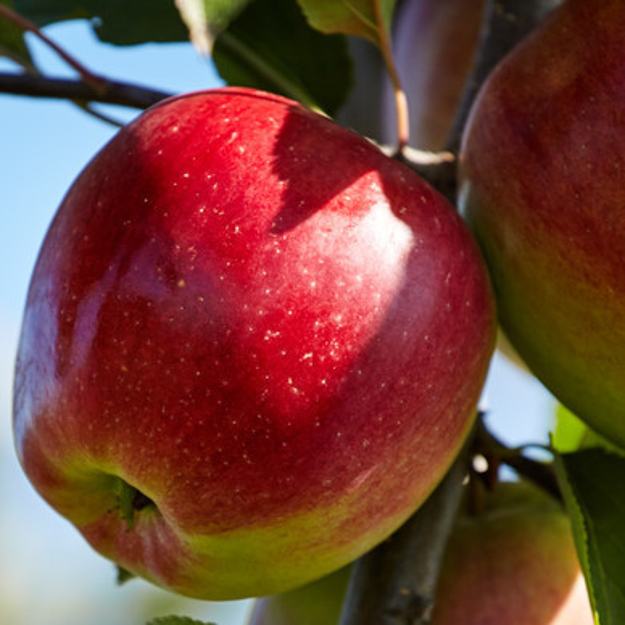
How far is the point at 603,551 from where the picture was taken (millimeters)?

363 millimeters.

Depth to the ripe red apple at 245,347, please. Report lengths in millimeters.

338 millimeters.

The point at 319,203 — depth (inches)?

13.6 inches.

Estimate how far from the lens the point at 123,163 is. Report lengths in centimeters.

35.3 centimeters.

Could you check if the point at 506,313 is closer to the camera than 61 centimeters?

Yep.

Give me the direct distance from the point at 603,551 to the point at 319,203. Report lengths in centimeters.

7.2 centimeters.

